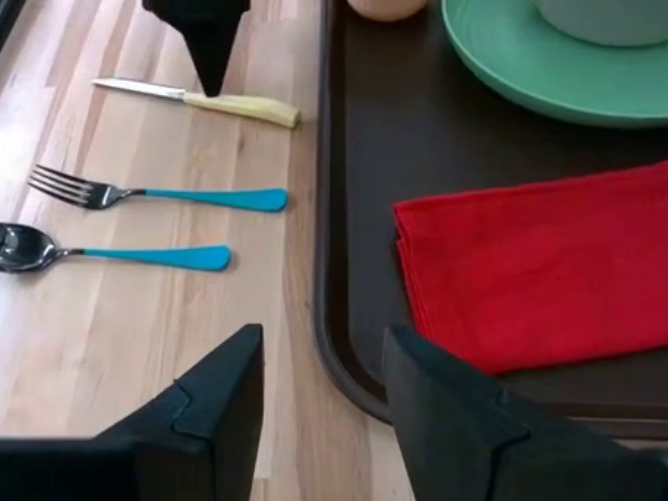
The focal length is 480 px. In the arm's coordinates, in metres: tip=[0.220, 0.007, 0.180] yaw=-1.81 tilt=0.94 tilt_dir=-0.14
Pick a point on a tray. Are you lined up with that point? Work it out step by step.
Tray: pixel (425, 136)
Spot straight below the gripper: (354, 482)
Error right in the picture: about 0.074 m
Error up in the picture: about 0.240 m
Picture right, in the arm's axes = (cos(yaw), sin(yaw)) = (cos(-1.81), sin(-1.81)) = (-0.237, -0.972)
Picture up, in the arm's axes = (-sin(yaw), cos(yaw)) = (0.972, -0.237)
Move = error right * picture right + error up * picture up = 0.074 * (-0.237, -0.972) + 0.240 * (0.972, -0.237) = (0.216, -0.129) m
New position = tip + move = (0.220, 0.007) + (0.216, -0.129) = (0.436, -0.122) m
Distance to move = sqrt(0.216^2 + (-0.129)^2) = 0.252 m
Lined up (within 0.02 m)? 0.252 >= 0.02, so no
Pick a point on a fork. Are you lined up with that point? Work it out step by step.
Fork: pixel (90, 195)
Spot straight below the gripper: (354, 482)
Error right in the picture: about -0.192 m
Error up in the picture: about 0.213 m
Picture right, in the arm's axes = (cos(yaw), sin(yaw)) = (cos(-1.81), sin(-1.81)) = (-0.237, -0.972)
Picture up, in the arm's axes = (-sin(yaw), cos(yaw)) = (0.972, -0.237)
Move = error right * picture right + error up * picture up = -0.192 * (-0.237, -0.972) + 0.213 * (0.972, -0.237) = (0.253, 0.136) m
New position = tip + move = (0.220, 0.007) + (0.253, 0.136) = (0.473, 0.143) m
Distance to move = sqrt(0.253^2 + 0.136^2) = 0.287 m
Lined up (within 0.02 m)? 0.287 >= 0.02, so no
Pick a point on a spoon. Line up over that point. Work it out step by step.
Spoon: pixel (12, 248)
Spot straight below the gripper: (354, 482)
Error right in the picture: about -0.234 m
Error up in the picture: about 0.159 m
Picture right, in the arm's axes = (cos(yaw), sin(yaw)) = (cos(-1.81), sin(-1.81)) = (-0.237, -0.972)
Picture up, in the arm's axes = (-sin(yaw), cos(yaw)) = (0.972, -0.237)
Move = error right * picture right + error up * picture up = -0.234 * (-0.237, -0.972) + 0.159 * (0.972, -0.237) = (0.210, 0.190) m
New position = tip + move = (0.220, 0.007) + (0.210, 0.190) = (0.430, 0.197) m
Distance to move = sqrt(0.210^2 + 0.190^2) = 0.283 m
Lined up before the move (within 0.02 m)? 0.283 >= 0.02, so no
